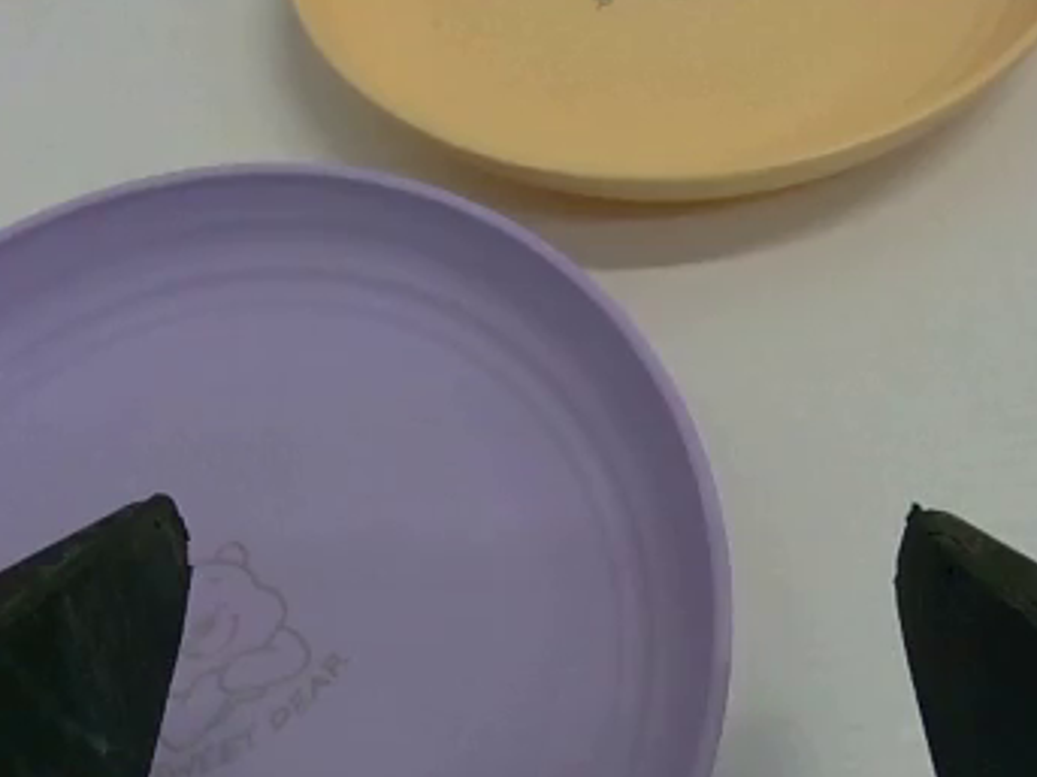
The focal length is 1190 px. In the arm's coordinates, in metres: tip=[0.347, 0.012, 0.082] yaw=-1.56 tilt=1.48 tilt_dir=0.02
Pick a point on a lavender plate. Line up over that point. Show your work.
Lavender plate: pixel (445, 721)
Where the gripper would land: (604, 724)
Offset right in the image ~ -0.029 m
Offset up in the image ~ 0.002 m
Image right, in the arm's axes = (cos(yaw), sin(yaw)) = (cos(-1.56), sin(-1.56)) = (0.011, -1.000)
Image up, in the arm's axes = (-sin(yaw), cos(yaw)) = (1.000, 0.011)
Move = offset right * image right + offset up * image up = -0.029 * (0.011, -1.000) + 0.002 * (1.000, 0.011) = (0.002, 0.029) m
Target = tip + move = (0.347, 0.012) + (0.002, 0.029) = (0.349, 0.041) m
Distance to move = sqrt(0.002**2 + 0.029**2) = 0.029 m
Lined up before the move (within 0.02 m)? 0.029 >= 0.02, so no
